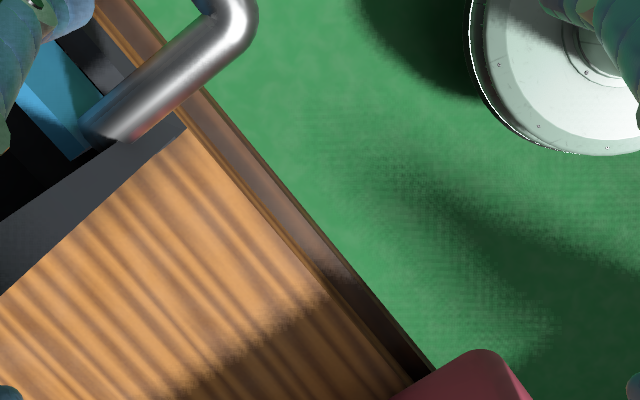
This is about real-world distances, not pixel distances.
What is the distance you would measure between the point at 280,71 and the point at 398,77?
0.238 meters

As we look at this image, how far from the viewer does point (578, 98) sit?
973 mm

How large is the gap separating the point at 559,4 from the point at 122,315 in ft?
1.622

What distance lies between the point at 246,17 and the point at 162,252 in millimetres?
253

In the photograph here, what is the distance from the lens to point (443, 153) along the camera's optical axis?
1.272m

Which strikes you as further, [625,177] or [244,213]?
[625,177]

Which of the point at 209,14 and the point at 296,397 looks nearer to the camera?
the point at 209,14

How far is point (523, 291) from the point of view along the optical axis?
137.1cm

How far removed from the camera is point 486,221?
4.327ft

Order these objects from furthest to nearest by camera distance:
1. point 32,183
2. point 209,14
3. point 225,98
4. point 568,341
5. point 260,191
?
point 568,341
point 225,98
point 260,191
point 32,183
point 209,14

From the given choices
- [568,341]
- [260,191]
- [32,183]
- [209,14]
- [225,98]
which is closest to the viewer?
[209,14]

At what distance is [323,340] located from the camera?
55.1 cm

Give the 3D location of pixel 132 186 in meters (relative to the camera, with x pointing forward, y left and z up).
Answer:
(0.506, 0.156, 0.011)

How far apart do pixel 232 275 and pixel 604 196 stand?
1034 millimetres

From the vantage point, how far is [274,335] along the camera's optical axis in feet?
1.802

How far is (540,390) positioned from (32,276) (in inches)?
49.84

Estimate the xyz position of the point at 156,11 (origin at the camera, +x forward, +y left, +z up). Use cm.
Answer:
(118.4, 31.9, 36.7)

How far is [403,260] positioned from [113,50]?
0.985 meters

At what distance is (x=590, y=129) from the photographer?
98.8 cm

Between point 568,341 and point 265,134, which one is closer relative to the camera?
point 265,134

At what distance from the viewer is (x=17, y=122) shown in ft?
1.578

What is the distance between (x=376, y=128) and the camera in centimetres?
125.6

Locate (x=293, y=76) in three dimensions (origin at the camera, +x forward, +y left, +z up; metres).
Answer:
(1.223, 0.053, 0.249)
